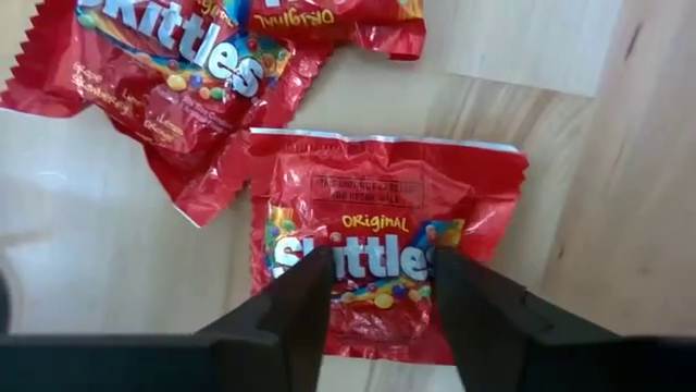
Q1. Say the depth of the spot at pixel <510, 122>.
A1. approximately 8.9 centimeters

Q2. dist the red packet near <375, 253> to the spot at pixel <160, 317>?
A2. approximately 8.1 centimeters

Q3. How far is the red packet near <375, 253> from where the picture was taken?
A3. approximately 9.3 centimeters

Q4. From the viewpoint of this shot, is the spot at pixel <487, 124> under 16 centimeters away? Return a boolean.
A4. true

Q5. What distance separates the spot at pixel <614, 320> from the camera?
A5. approximately 9.2 centimeters

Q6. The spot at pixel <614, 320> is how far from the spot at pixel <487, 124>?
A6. approximately 6.2 centimeters

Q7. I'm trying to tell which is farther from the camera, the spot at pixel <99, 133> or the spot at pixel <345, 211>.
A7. the spot at pixel <99, 133>

